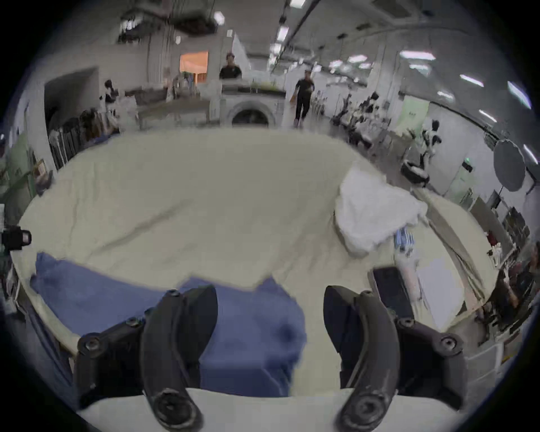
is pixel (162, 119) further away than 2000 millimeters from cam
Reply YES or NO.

NO

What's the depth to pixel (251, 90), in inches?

It's roughly 43.1 inches from the lens.

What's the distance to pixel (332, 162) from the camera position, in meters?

It's roughly 0.598 meters from the lens.

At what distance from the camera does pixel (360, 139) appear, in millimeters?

Looks like 3281 millimeters.

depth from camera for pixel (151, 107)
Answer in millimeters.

About 888 millimeters.

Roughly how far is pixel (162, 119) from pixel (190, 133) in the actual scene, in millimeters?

Best guess: 988 millimeters.

